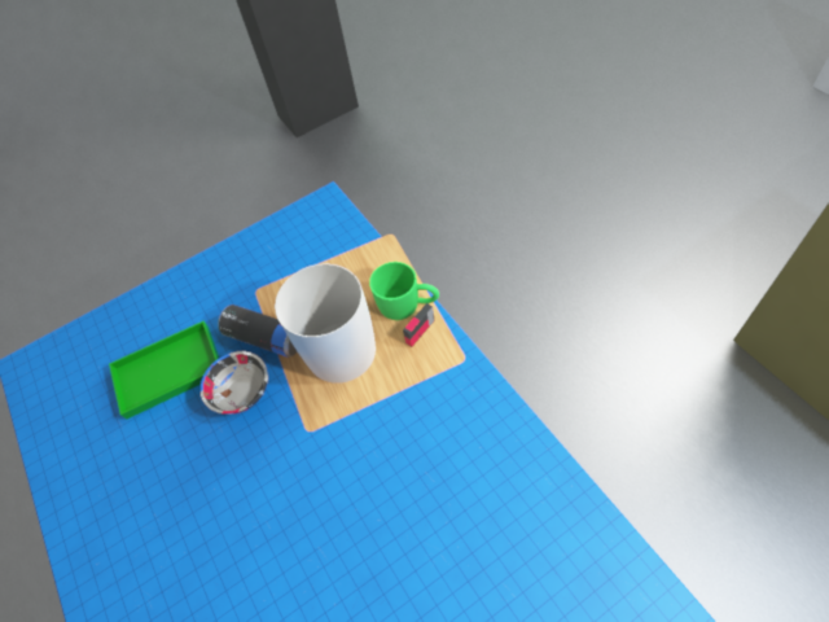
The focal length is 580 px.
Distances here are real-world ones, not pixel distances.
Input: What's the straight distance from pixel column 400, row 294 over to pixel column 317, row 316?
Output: approx. 14.6 cm
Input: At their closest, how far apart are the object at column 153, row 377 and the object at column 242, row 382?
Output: approx. 0.9 cm
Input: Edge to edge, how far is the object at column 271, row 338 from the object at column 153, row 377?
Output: approx. 2.0 cm
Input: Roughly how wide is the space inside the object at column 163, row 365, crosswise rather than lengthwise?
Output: approx. 9.7 cm
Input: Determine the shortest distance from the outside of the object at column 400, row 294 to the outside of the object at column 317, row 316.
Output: approx. 2.8 cm
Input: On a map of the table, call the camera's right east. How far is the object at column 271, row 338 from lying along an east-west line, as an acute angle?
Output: approx. 23°
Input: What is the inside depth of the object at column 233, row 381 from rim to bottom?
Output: approx. 3.5 cm
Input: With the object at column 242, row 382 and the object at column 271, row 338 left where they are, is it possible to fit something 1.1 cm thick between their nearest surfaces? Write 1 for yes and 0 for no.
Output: 1
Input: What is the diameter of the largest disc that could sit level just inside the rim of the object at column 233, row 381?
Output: approx. 9.6 cm
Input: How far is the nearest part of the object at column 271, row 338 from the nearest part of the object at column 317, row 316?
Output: approx. 0.7 cm
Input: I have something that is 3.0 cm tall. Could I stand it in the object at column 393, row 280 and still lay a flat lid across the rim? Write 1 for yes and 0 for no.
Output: 1
